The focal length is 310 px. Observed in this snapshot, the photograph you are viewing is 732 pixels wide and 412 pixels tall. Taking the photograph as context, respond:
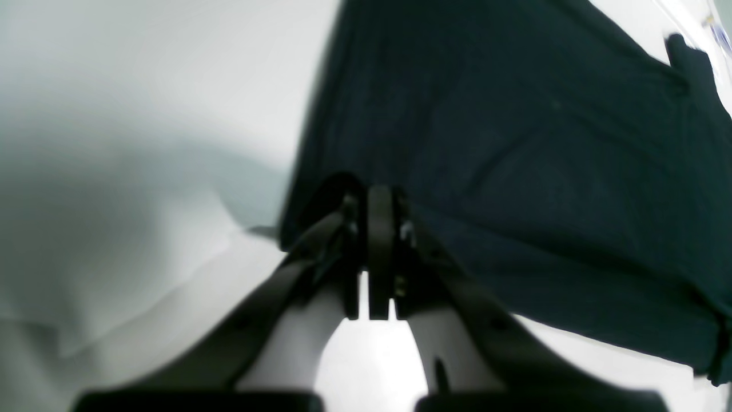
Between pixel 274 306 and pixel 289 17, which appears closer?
pixel 274 306

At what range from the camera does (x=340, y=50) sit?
0.23 m

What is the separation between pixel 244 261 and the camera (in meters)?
0.18

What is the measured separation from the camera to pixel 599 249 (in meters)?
0.30

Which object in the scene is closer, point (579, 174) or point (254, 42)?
point (254, 42)

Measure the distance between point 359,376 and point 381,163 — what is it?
13.7cm

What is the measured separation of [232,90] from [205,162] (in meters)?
0.05

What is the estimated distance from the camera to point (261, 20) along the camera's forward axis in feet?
0.69

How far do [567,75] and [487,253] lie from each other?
0.24 m

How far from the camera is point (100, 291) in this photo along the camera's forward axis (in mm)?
153

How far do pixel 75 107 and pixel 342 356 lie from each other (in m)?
0.20

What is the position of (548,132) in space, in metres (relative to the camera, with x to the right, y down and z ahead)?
(0.172, -0.075, 0.302)

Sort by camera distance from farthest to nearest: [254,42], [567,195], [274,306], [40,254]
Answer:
[567,195]
[254,42]
[40,254]
[274,306]

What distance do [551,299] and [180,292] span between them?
253 mm

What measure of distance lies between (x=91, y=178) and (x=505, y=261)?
26.2cm

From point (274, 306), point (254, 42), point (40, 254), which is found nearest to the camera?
point (274, 306)

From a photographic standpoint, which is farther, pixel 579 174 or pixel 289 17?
pixel 579 174

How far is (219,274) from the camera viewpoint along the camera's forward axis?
170mm

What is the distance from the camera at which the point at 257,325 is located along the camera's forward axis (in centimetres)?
6.1

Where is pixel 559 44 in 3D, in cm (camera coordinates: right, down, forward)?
(20.1, -17.7, 33.0)

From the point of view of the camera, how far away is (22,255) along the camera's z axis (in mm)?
146

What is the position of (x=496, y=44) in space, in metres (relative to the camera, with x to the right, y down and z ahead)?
(0.117, -0.155, 0.292)

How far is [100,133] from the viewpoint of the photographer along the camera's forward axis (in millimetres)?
166
